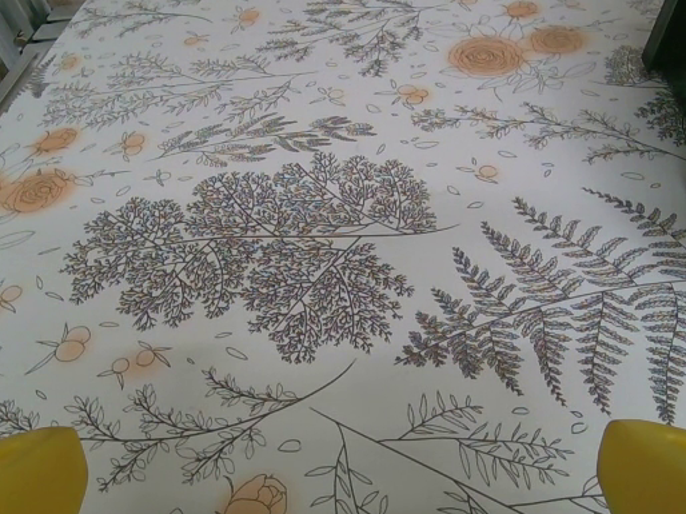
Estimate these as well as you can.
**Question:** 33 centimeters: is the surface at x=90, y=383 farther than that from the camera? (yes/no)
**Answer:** no

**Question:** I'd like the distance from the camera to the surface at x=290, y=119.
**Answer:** around 26.5 centimeters

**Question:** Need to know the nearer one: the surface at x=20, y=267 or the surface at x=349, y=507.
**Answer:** the surface at x=349, y=507

